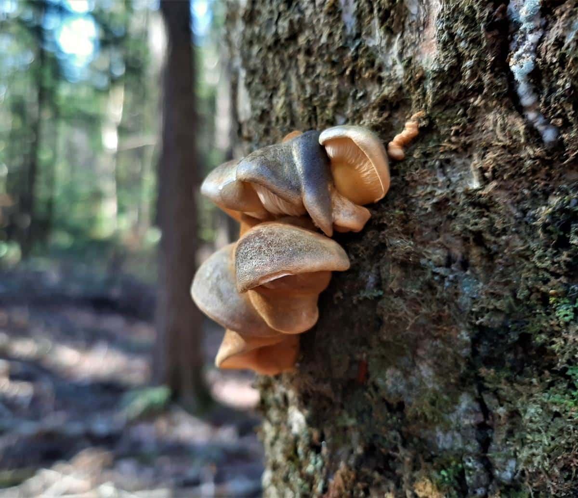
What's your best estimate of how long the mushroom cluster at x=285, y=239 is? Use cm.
12.4 cm.
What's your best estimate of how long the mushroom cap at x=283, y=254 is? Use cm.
4.7 cm.
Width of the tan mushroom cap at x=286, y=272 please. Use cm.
5.0 cm.
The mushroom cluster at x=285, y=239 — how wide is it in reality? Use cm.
7.6 cm.
